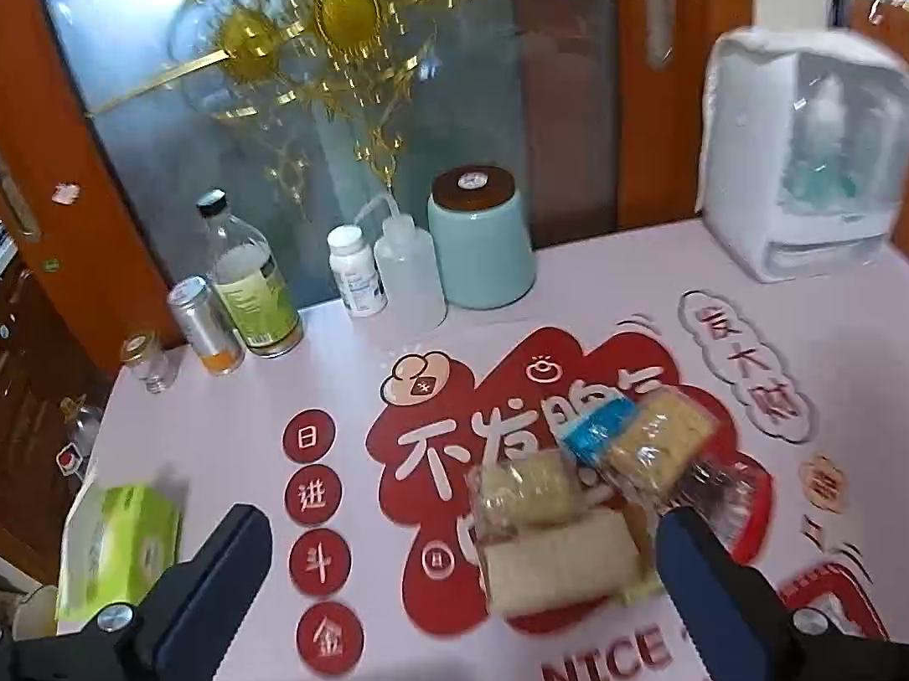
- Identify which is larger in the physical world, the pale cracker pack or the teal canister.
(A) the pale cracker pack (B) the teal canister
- (B)
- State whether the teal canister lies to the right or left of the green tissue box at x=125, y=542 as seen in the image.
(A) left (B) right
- (B)
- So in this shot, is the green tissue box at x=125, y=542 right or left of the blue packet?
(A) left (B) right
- (A)
